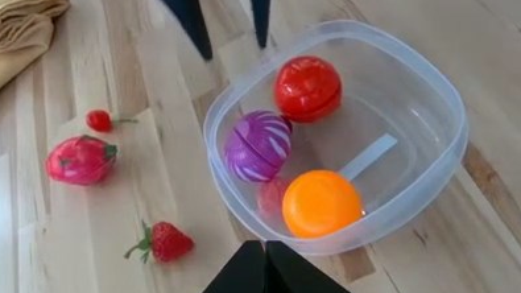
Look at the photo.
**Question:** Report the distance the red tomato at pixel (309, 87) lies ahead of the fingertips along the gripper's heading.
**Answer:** 22.8 cm.

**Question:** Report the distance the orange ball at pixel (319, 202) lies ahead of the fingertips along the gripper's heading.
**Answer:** 15.9 cm.

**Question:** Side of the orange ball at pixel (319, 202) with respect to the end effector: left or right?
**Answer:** Right.

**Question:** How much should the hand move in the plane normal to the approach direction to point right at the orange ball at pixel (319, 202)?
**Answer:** 4.6 cm to the right, then 4.7 cm down.

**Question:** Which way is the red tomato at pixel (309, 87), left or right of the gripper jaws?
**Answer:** Right.

